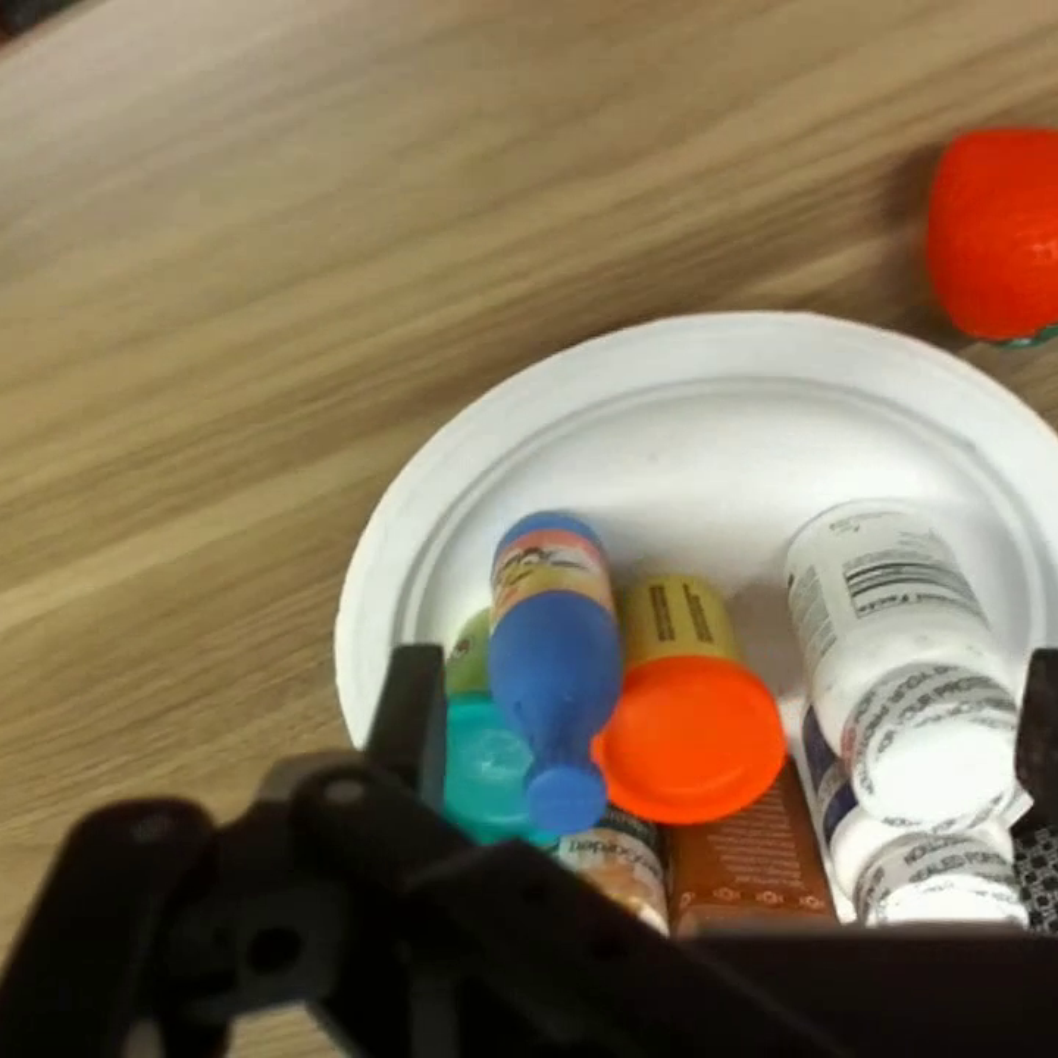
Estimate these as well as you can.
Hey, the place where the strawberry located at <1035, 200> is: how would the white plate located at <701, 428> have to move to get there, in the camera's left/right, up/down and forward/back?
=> Right by 5.8 cm, up by 4.0 cm, back by 6.7 cm
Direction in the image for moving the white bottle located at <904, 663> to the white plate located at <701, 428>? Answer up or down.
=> Up
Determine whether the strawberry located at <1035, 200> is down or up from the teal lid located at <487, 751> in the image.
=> Up
